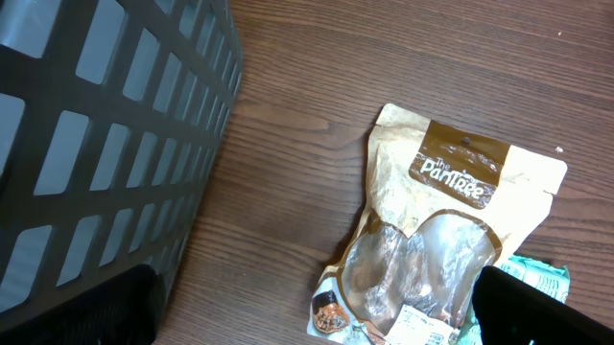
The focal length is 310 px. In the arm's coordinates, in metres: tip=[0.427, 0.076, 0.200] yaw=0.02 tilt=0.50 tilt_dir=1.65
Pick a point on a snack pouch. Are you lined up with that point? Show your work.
Snack pouch: pixel (549, 278)
Going straight down, the gripper lands at: (313, 218)
Error right in the picture ≈ 0.202 m
Error up in the picture ≈ -0.046 m
Picture right, in the arm's axes = (cos(yaw), sin(yaw)) = (cos(0.02), sin(0.02)) = (1.000, 0.020)
Picture up, in the arm's axes = (-sin(yaw), cos(yaw)) = (-0.020, 1.000)
Move = error right × picture right + error up × picture up = 0.202 × (1.000, 0.020) + (-0.046) × (-0.020, 1.000) = (0.203, -0.042) m
Goal = tip + move = (0.427, 0.076) + (0.203, -0.042) = (0.630, 0.034) m
Length of the move = √(0.203² + (-0.042)²) = 0.207 m
Lined up (within 0.02 m)? 0.207 ≥ 0.02, so no
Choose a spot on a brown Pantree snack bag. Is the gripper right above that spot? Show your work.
Brown Pantree snack bag: pixel (461, 188)
Going straight down, the gripper lands at: (313, 218)
Error right in the picture ≈ 0.126 m
Error up in the picture ≈ 0.030 m
Picture right, in the arm's axes = (cos(yaw), sin(yaw)) = (cos(0.02), sin(0.02)) = (1.000, 0.020)
Picture up, in the arm's axes = (-sin(yaw), cos(yaw)) = (-0.020, 1.000)
Move = error right × picture right + error up × picture up = 0.126 × (1.000, 0.020) + 0.030 × (-0.020, 1.000) = (0.125, 0.033) m
Goal = tip + move = (0.427, 0.076) + (0.125, 0.033) = (0.552, 0.109) m
Length of the move = √(0.125² + 0.033²) = 0.129 m
Lined up (within 0.02 m)? 0.129 ≥ 0.02, so no
